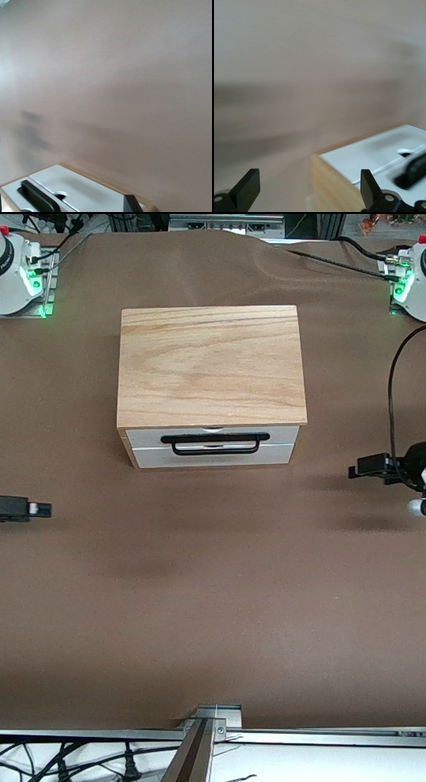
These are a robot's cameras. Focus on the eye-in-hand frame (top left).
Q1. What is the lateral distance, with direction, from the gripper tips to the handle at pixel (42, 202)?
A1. 58 mm to the left

